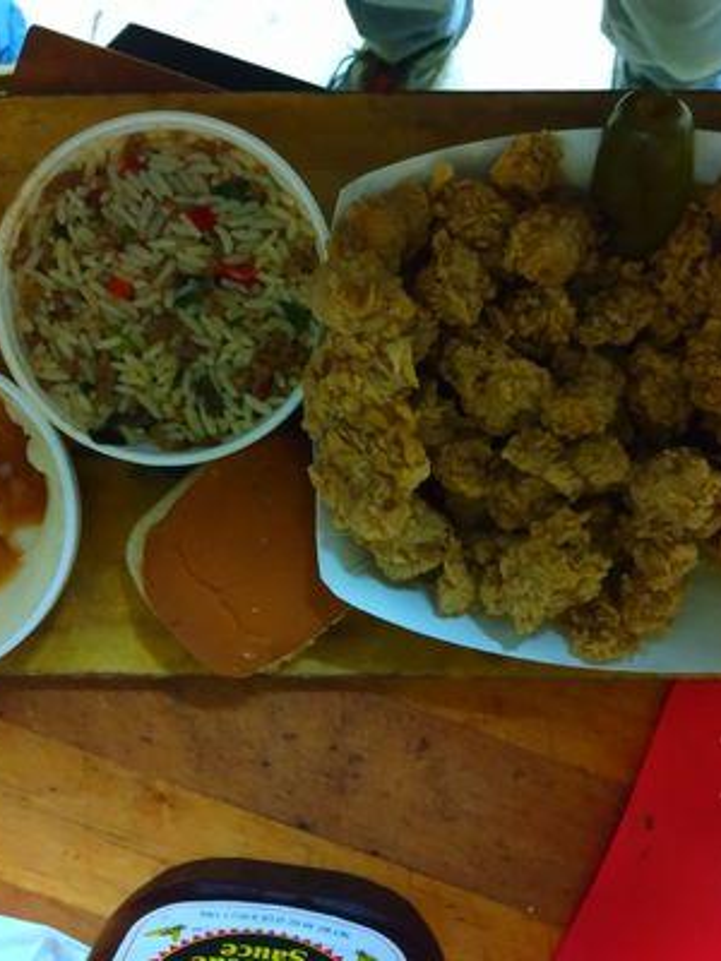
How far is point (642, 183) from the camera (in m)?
0.322
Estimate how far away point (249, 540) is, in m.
0.372
